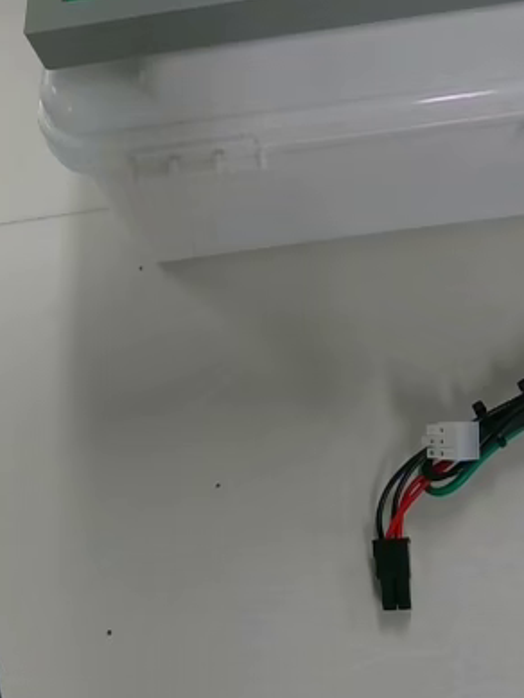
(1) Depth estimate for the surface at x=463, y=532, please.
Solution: 27.5 centimetres.
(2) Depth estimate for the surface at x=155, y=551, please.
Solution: 29.0 centimetres.
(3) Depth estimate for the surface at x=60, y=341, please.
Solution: 33.1 centimetres.
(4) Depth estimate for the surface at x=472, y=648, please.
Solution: 26.0 centimetres.
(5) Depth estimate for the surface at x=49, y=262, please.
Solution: 34.7 centimetres.
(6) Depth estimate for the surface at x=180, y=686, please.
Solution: 27.1 centimetres.
